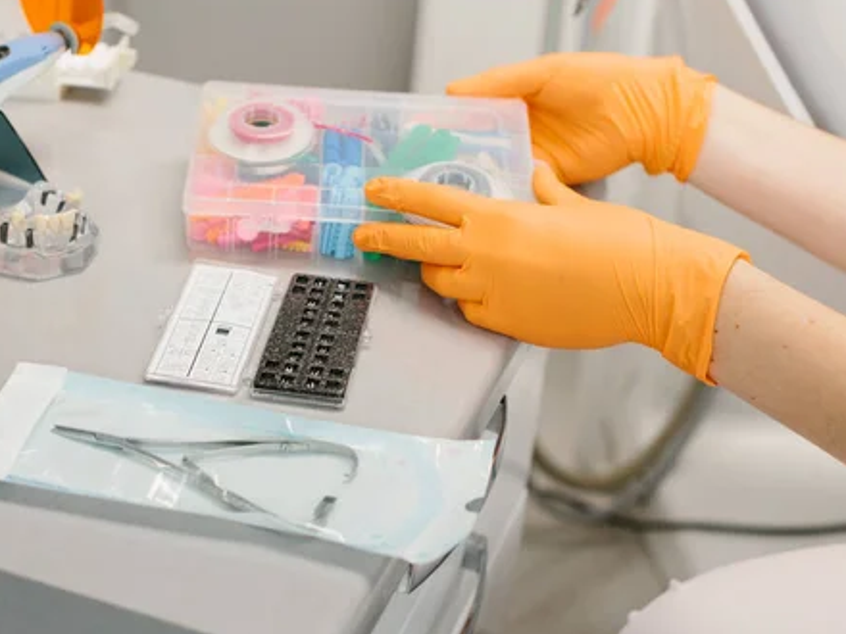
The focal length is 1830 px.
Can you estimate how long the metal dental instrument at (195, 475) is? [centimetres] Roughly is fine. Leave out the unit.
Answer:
12
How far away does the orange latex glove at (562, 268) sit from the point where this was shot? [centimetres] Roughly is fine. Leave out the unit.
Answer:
93
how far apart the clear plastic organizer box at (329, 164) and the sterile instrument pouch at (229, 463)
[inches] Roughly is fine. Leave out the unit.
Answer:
10
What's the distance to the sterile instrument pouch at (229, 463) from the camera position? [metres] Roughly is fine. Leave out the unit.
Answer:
0.80
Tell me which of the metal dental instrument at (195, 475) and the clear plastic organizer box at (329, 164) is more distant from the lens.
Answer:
clear plastic organizer box
